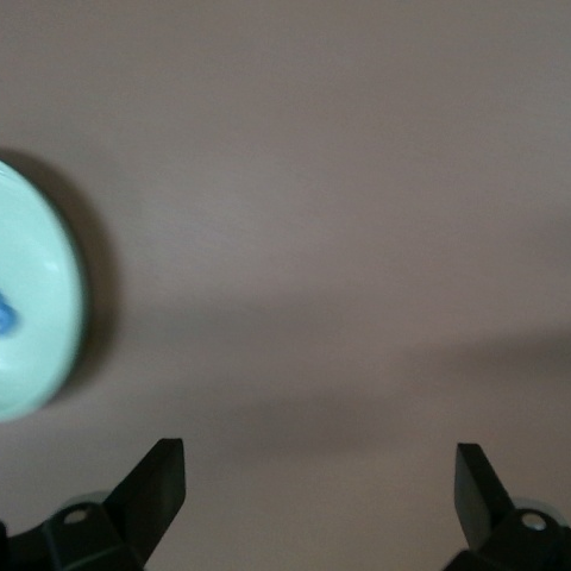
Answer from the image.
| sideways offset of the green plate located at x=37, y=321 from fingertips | Left 21.9 centimeters |
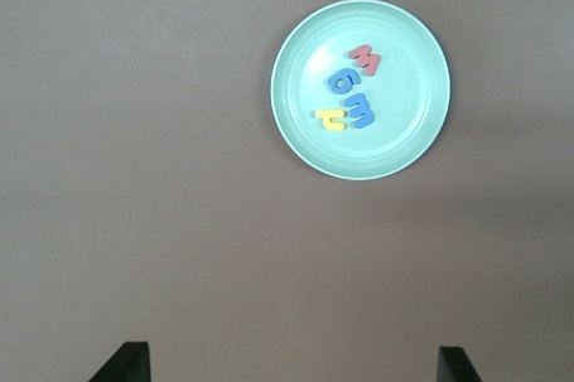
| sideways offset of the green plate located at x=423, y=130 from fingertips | Right 12.1 centimeters |
